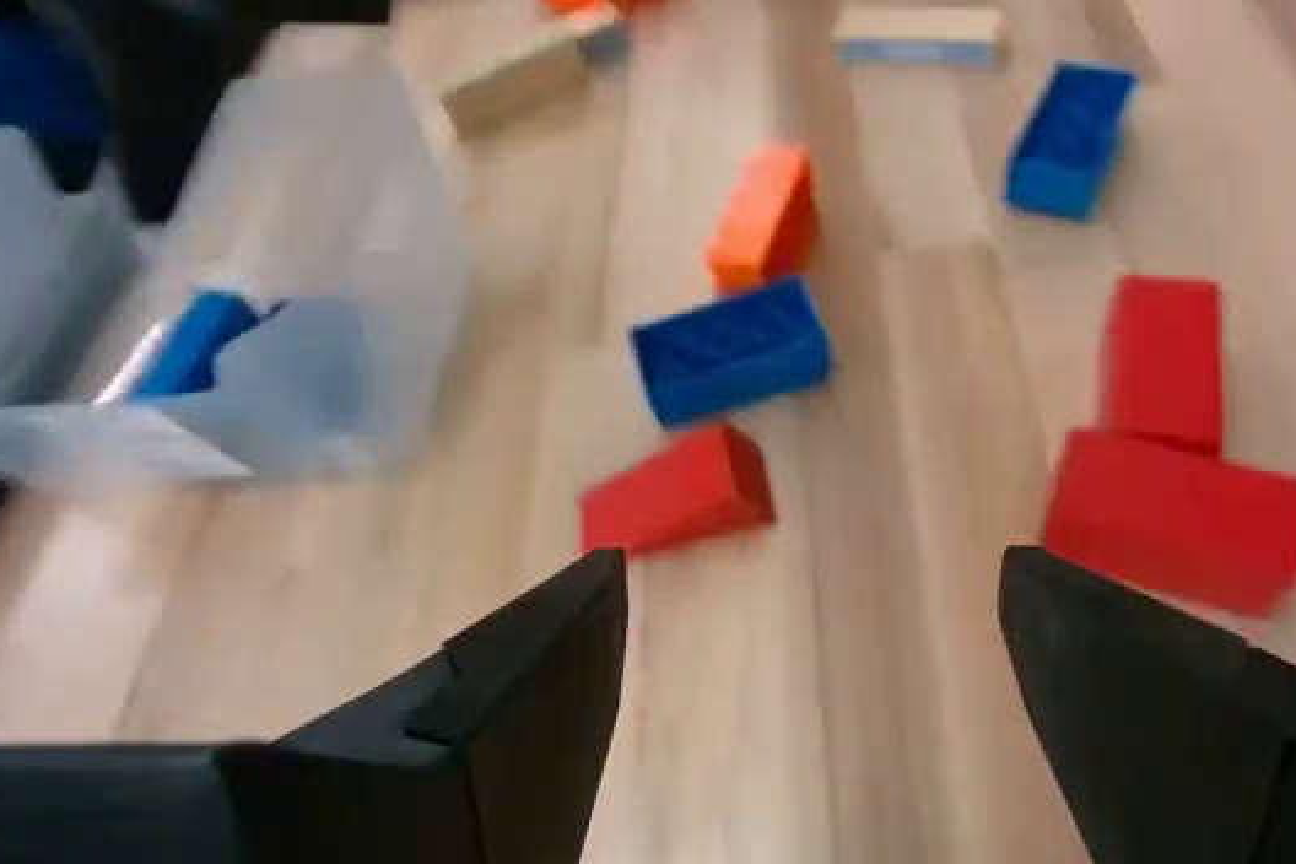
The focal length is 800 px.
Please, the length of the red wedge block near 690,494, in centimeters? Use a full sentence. The longest measurement of the red wedge block near 690,494 is around 6 cm.
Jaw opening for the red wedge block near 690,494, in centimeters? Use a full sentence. The width across the red wedge block near 690,494 works out to 3 cm.
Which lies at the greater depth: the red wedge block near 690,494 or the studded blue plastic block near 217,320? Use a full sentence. Of the red wedge block near 690,494 and the studded blue plastic block near 217,320, the one farther from the camera is the studded blue plastic block.
